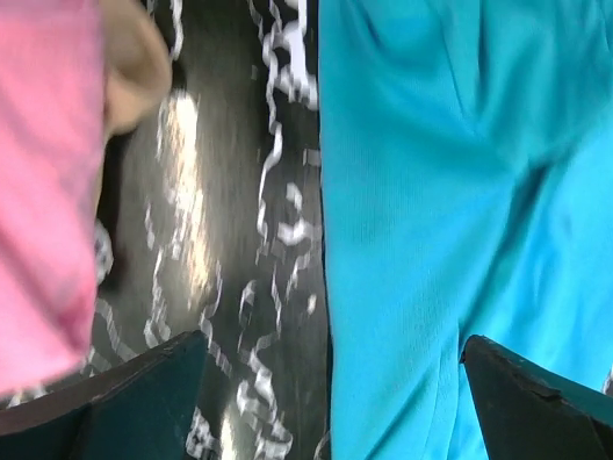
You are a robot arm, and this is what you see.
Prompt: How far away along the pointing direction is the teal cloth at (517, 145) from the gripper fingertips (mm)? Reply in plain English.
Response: Looking down the gripper's axis, the fingertips are behind the teal cloth at (517, 145) by 110 mm.

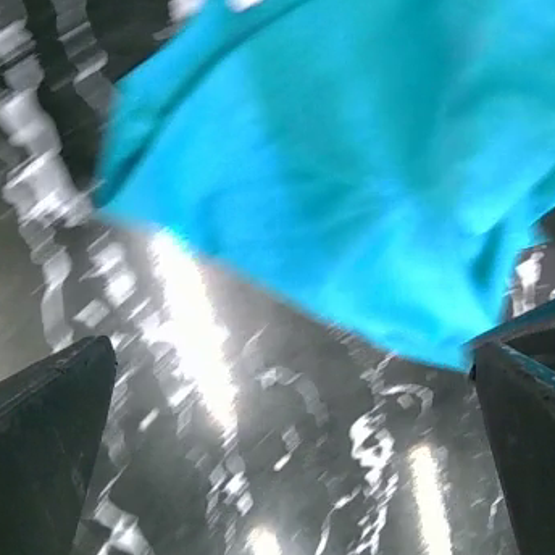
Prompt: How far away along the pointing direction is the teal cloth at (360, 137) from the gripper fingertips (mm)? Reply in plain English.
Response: Looking down the gripper's axis, the fingertips are behind the teal cloth at (360, 137) by 182 mm.

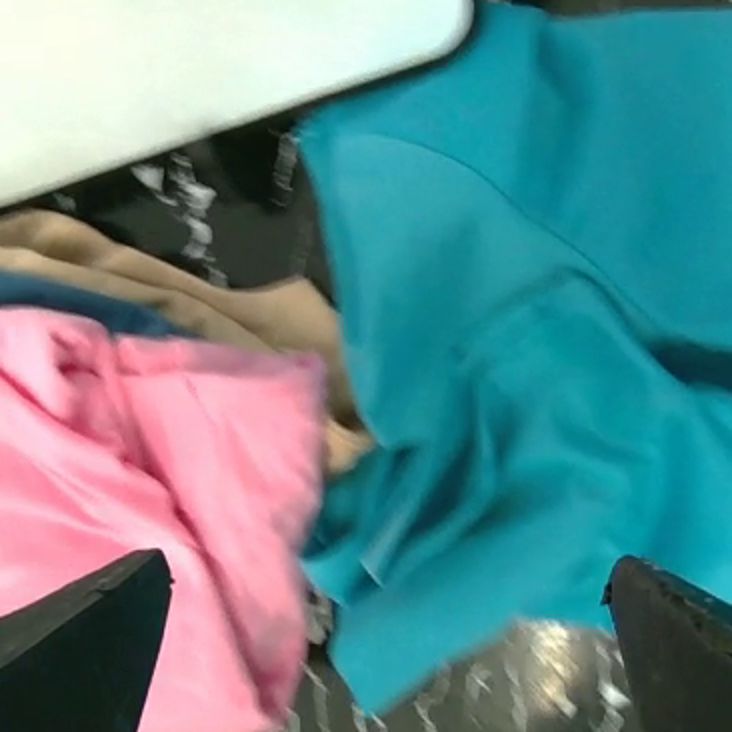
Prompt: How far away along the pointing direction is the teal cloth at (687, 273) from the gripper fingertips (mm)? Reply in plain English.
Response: Looking down the gripper's axis, the fingertips are behind the teal cloth at (687, 273) by 134 mm.

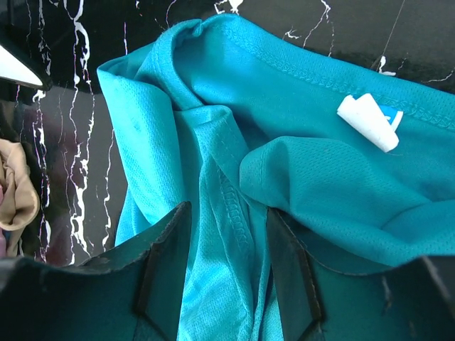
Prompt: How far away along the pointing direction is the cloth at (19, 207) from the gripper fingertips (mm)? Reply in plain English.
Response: Looking down the gripper's axis, the fingertips are behind the cloth at (19, 207) by 72 mm.

